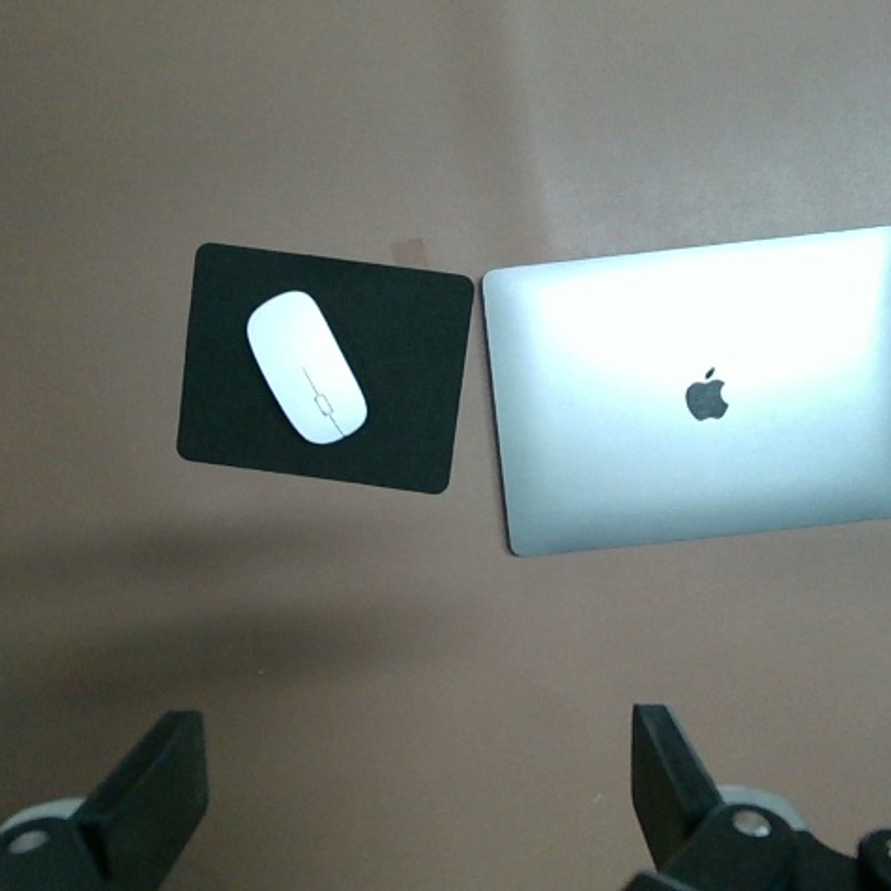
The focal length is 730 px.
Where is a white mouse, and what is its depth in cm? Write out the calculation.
Position in the image: (306, 371)
Edge pixels: (271, 300), (340, 438)
Span in pixels = sqrt((340 - 271)**2 + (438 - 300)**2) = 154 px
Real span ~ 10.9 cm
Distance = focal length * real span / span in pixels = 730 * 10.9 / 154 = 51.7 cm
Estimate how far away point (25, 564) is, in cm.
55.5
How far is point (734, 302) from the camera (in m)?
0.520
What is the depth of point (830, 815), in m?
0.560
